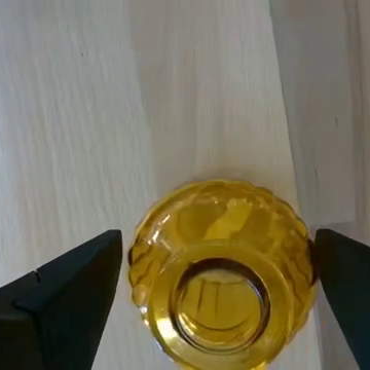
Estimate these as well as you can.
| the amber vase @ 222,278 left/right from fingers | 0.1 cm to the left. |
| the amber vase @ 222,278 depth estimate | 9.9 cm. |
